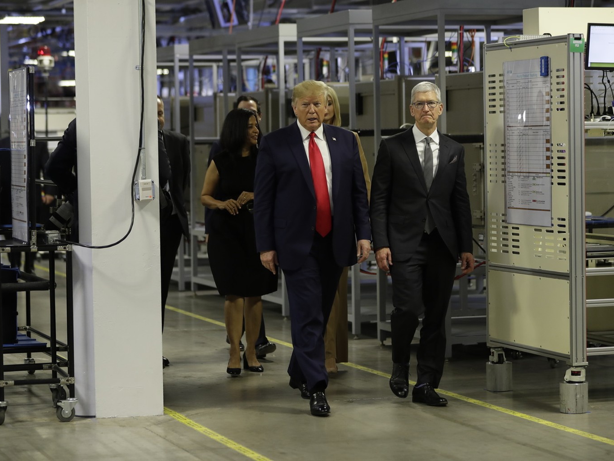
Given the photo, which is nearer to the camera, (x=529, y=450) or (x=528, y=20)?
(x=529, y=450)

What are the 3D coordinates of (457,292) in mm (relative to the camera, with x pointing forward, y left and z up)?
(20368, -1518, -625)

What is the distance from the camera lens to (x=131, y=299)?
999 centimetres

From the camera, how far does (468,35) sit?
807 inches

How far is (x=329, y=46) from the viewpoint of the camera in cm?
1947

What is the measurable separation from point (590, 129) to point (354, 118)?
464cm

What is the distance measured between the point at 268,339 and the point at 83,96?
568cm

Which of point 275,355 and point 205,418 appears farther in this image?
point 275,355

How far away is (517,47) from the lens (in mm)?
10751

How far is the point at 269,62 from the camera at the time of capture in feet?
111

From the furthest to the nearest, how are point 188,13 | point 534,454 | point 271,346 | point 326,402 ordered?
point 188,13 → point 271,346 → point 326,402 → point 534,454

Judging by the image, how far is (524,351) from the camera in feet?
35.9

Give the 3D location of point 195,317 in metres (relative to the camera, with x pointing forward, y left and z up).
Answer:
(17.73, 0.98, -0.76)

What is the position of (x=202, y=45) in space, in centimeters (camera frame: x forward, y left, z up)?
(2035, 105, 187)

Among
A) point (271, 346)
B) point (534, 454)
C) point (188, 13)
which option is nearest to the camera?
point (534, 454)

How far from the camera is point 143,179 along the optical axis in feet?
32.4

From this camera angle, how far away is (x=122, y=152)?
9.87 meters

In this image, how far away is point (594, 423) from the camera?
9806mm

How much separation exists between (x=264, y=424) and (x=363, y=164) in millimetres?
2648

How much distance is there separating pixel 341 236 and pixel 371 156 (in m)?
5.63

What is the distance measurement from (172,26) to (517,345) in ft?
78.0

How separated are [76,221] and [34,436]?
1214 millimetres
